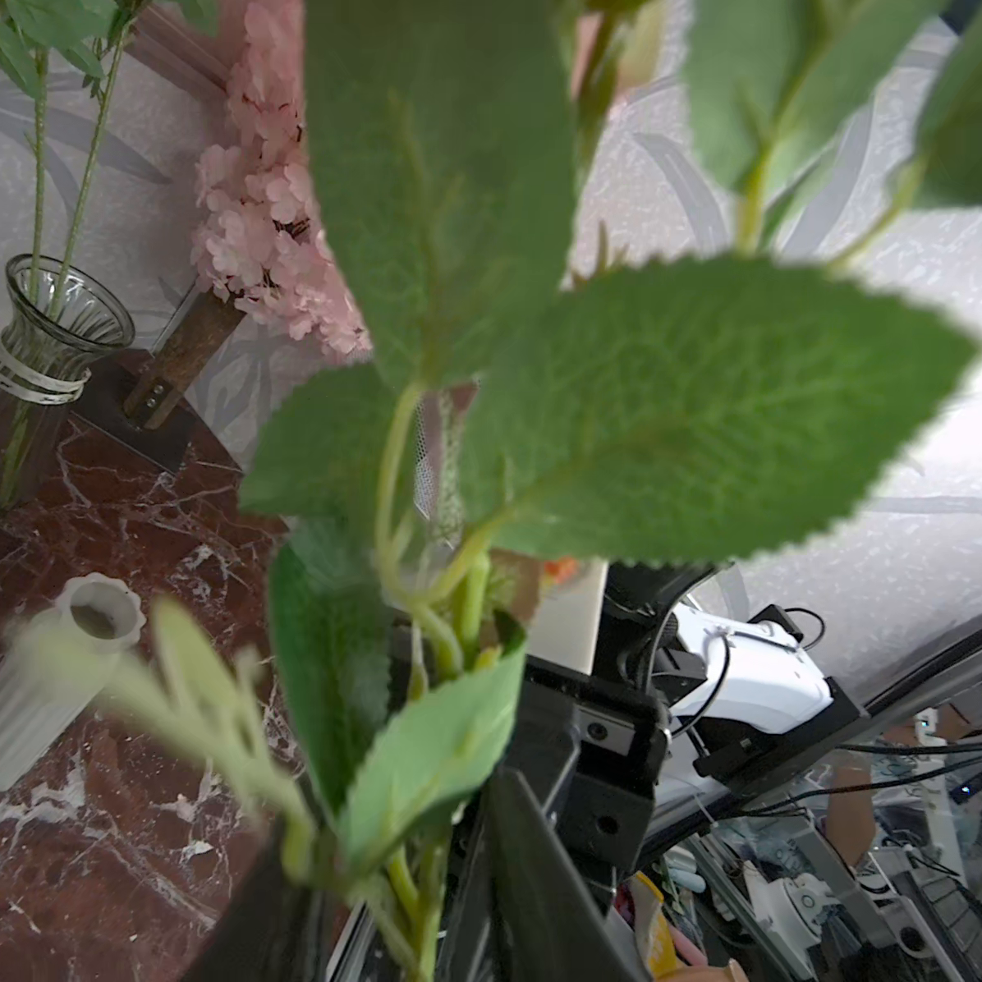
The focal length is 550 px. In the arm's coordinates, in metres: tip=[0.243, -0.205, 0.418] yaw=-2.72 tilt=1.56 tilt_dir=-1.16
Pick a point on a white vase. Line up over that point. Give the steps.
White vase: pixel (43, 688)
Going straight down, the gripper lands at: (410, 798)
Error right in the image: about -0.057 m
Error up in the image: about 0.180 m
Image right, in the arm's axes = (cos(yaw), sin(yaw)) = (cos(-2.72), sin(-2.72)) = (-0.912, -0.409)
Image up, in the arm's axes = (-sin(yaw), cos(yaw)) = (0.409, -0.912)
Move = error right * image right + error up * image up = -0.057 * (-0.912, -0.409) + 0.180 * (0.409, -0.912) = (0.126, -0.141) m
New position = tip + move = (0.243, -0.205) + (0.126, -0.141) = (0.369, -0.346) m
Length of the move = sqrt(0.126^2 + (-0.141)^2) = 0.189 m
Already lined up (within 0.02 m)? 0.189 >= 0.02, so no
